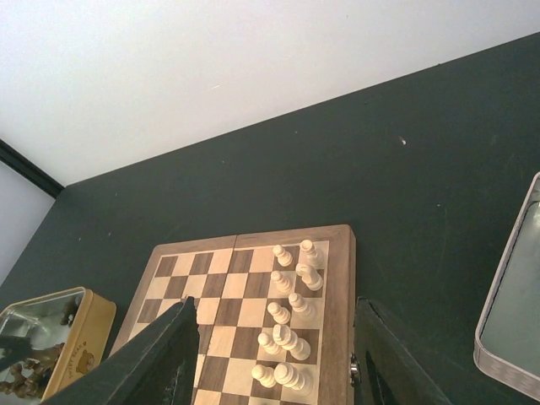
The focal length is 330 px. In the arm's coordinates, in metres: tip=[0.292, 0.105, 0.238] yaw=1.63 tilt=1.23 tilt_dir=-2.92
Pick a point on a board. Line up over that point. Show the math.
Board: pixel (224, 272)
Where the gripper would land: below the image
Error right in the image ≈ -0.156 m
Error up in the image ≈ 0.163 m
Image right, in the arm's axes = (cos(yaw), sin(yaw)) = (cos(1.63), sin(1.63)) = (-0.059, 0.998)
Image up, in the arm's axes = (-sin(yaw), cos(yaw)) = (-0.998, -0.059)
Move = error right * image right + error up * image up = -0.156 * (-0.059, 0.998) + 0.163 * (-0.998, -0.059) = (-0.153, -0.165) m
New position = tip + move = (0.292, 0.105) + (-0.153, -0.165) = (0.139, -0.060) m
Distance to move = sqrt((-0.153)^2 + (-0.165)^2) = 0.225 m
Lined up before the move (within 0.02 m)? 0.225 >= 0.02, so no
